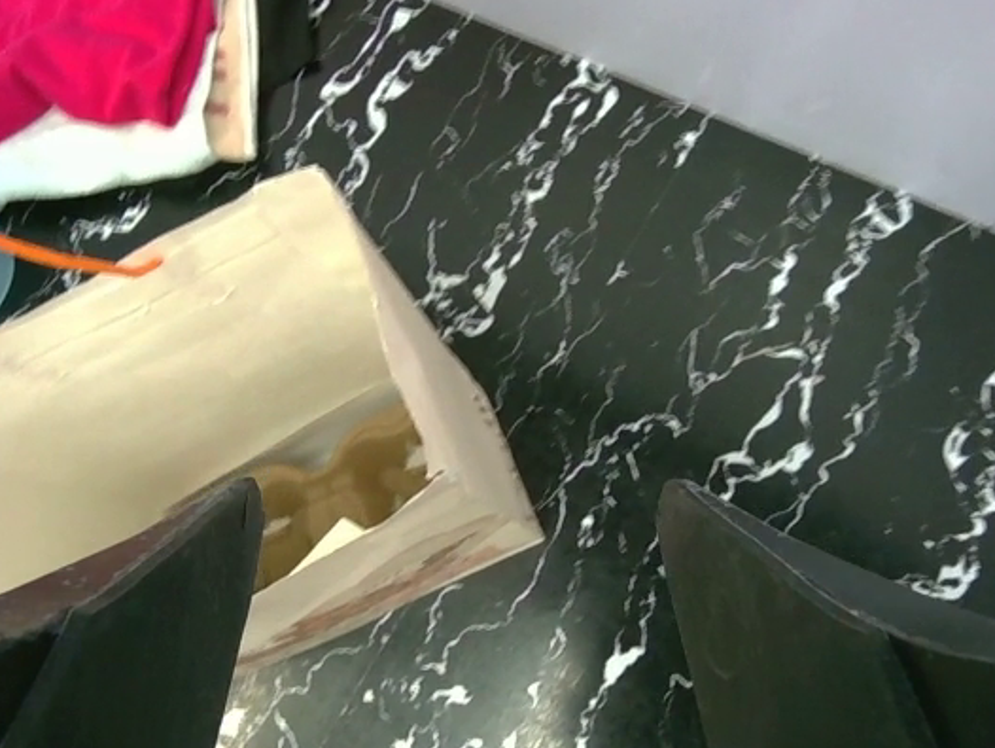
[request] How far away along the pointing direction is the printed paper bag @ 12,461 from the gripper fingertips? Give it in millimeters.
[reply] About 110 millimeters along the axis.
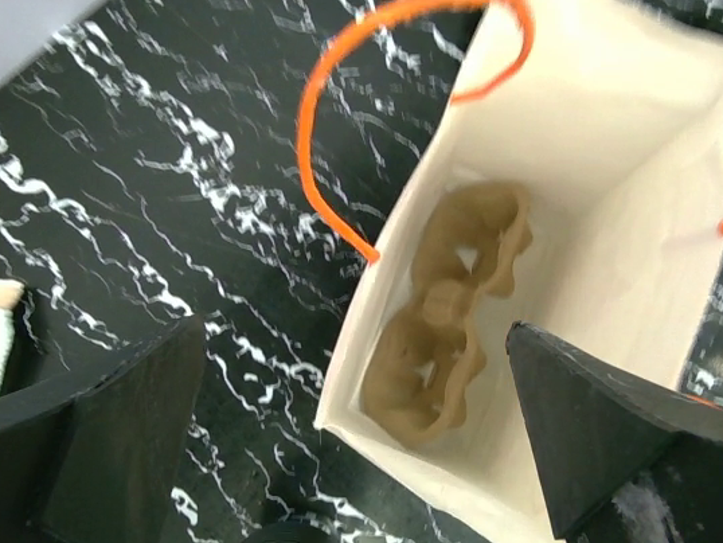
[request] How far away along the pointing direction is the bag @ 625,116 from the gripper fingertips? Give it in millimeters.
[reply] About 157 millimeters along the axis.
